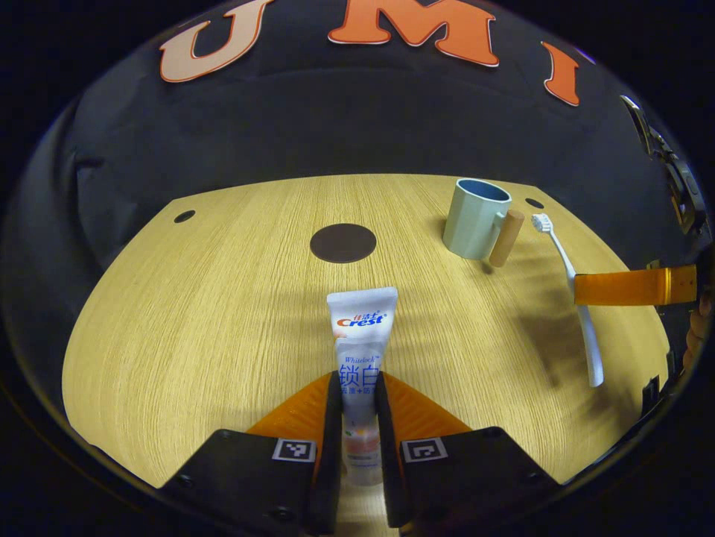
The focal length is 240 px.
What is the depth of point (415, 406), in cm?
9.9
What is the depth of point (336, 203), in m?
0.440
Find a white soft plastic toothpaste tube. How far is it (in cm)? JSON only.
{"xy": [362, 308], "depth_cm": 12.6}
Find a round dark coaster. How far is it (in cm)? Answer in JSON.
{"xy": [342, 241], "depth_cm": 34.3}
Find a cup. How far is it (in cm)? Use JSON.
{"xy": [481, 230], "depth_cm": 28.0}
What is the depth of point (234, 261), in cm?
31.1
